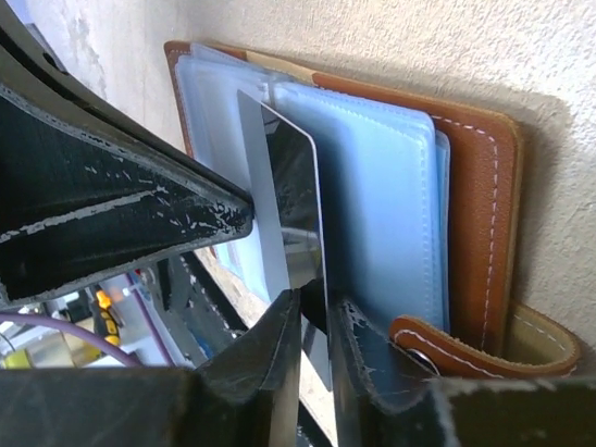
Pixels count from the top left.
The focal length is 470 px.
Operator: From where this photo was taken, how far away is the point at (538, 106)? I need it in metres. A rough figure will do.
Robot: It's roughly 0.08 m from the lens.
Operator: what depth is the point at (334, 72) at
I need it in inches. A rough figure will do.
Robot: The camera is 5 in from the point at (334, 72).
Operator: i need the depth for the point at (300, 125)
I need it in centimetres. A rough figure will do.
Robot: 13 cm from the camera.
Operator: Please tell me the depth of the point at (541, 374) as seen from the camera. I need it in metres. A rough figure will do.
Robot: 0.08 m or so.
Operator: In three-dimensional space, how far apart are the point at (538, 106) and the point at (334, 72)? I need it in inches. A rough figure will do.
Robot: ~2 in
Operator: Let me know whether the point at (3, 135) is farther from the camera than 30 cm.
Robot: No.
